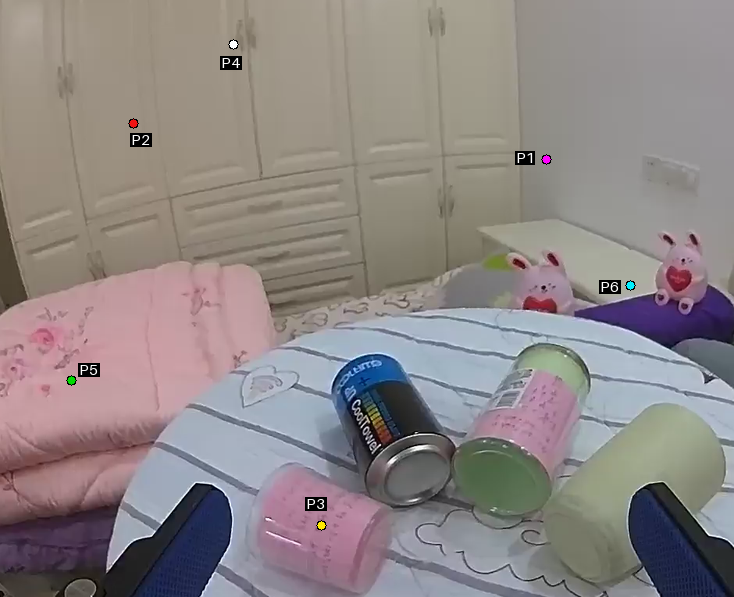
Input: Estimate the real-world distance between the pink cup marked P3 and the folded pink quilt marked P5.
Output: 0.84 m.
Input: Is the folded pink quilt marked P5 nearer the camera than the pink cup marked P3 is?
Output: Nope.
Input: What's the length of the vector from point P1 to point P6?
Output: 0.93 m.
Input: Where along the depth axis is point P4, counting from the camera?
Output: 1.73 m.
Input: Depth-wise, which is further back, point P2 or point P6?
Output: Point P2.
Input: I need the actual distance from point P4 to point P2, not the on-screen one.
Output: 0.51 m.
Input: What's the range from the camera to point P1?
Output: 1.95 m.
